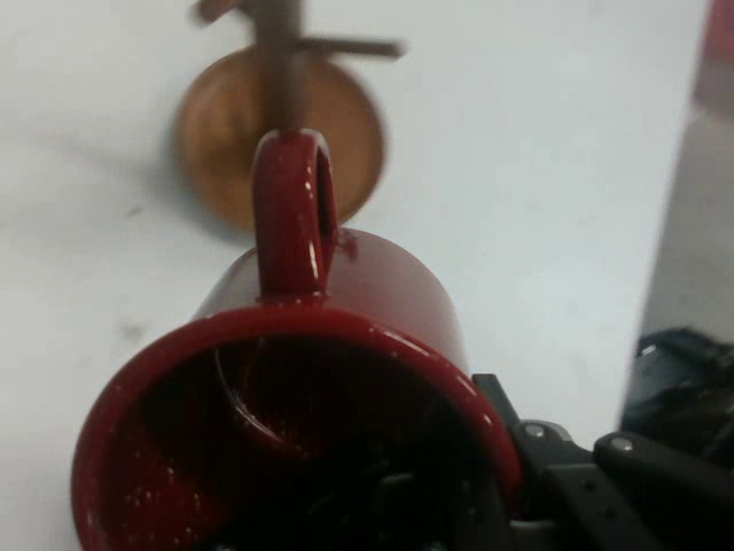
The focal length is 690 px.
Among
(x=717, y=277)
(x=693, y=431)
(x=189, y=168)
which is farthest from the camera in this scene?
(x=717, y=277)

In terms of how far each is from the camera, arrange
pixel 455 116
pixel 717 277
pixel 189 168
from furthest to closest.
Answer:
pixel 717 277
pixel 455 116
pixel 189 168

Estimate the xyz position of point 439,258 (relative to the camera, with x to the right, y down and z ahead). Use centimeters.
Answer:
(5.2, -1.2, 49.4)

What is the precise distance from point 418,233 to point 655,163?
196 millimetres

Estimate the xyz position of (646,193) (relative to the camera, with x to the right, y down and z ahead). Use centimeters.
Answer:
(21.0, -6.2, 52.6)

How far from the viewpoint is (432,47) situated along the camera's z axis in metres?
0.542

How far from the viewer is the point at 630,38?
0.567m

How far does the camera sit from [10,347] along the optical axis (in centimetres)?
44.3

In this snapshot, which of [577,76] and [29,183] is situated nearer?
[29,183]

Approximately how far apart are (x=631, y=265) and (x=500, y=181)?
112mm

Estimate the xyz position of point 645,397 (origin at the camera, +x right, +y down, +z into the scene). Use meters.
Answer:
(0.367, 0.162, 0.926)

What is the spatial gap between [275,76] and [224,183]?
112 mm

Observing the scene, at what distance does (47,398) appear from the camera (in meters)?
0.438

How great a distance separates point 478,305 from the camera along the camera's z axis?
0.487m

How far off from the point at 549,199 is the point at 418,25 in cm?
17.1

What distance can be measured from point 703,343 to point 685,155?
0.430 meters

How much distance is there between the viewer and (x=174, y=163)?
49.0 cm

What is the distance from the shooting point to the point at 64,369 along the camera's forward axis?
44.4 cm

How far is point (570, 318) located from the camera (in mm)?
492

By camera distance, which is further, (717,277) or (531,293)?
(717,277)

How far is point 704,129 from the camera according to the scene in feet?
3.992

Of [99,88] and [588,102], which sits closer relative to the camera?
[99,88]

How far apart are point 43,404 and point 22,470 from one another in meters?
0.040
